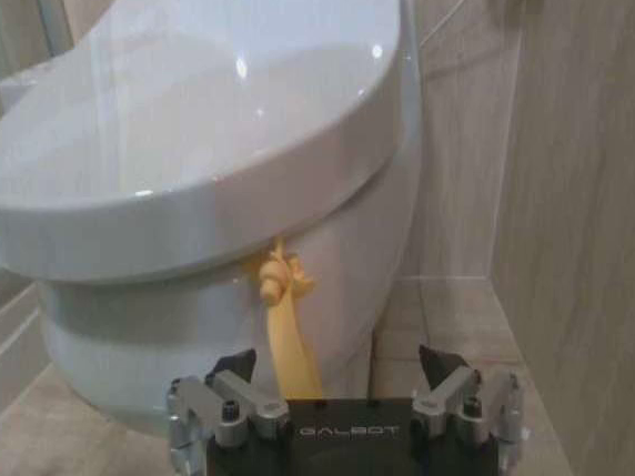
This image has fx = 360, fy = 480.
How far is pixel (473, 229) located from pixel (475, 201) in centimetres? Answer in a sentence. Between pixel (473, 229) and pixel (475, 201), the distance is 5.2 centimetres.
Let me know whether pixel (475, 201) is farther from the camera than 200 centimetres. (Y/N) N
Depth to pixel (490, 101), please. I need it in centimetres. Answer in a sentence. The distance from the camera to pixel (490, 101) is 76.0 centimetres.
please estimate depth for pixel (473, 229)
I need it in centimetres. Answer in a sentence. Pixel (473, 229) sits 84.4 centimetres from the camera.
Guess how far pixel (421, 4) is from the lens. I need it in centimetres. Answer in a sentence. By my estimate, pixel (421, 4) is 73.7 centimetres from the camera.
